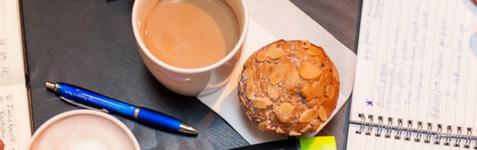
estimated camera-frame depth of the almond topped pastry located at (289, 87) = 68.0 cm
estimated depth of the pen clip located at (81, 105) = 73.5 cm
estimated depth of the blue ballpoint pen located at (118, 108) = 72.7 cm
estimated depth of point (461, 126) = 74.6 cm
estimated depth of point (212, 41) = 69.1 cm
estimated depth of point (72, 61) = 74.1 cm
